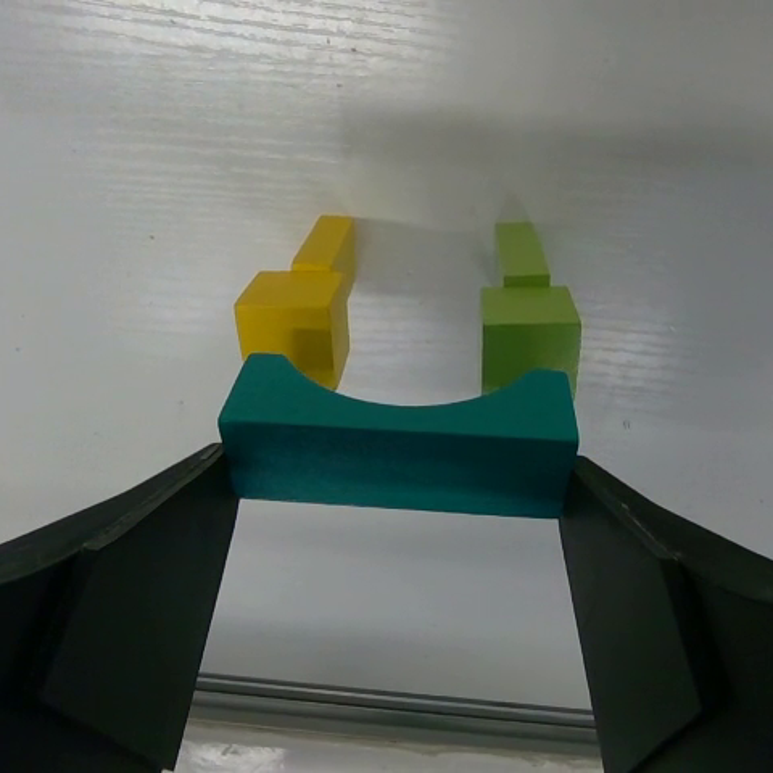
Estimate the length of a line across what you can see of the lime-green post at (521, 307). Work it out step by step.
Physical span ≈ 2.4 cm
Opposite edges: (480, 307), (575, 307)
Span in the image = 575 − 480 = 95 px
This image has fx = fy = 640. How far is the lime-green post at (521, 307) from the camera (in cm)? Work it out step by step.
Depth = focal length × physical span ÷ span in the image = 640 × 2.4 ÷ 95 = 16.2 cm
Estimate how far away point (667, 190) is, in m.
0.211
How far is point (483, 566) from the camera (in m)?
0.305
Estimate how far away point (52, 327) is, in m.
0.252
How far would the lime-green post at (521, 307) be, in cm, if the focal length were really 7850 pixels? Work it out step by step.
Depth = focal length × physical span ÷ span in the image = 7850 × 2.4 ÷ 95 = 198.3 cm
